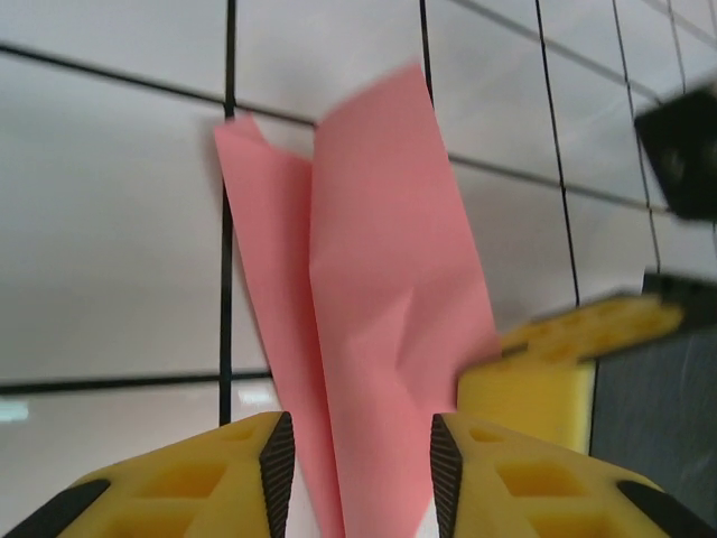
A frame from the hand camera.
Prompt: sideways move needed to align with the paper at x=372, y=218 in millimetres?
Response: 3 to the right

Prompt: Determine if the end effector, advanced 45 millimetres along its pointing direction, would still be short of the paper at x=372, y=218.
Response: yes

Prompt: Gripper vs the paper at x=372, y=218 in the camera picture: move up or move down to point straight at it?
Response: up

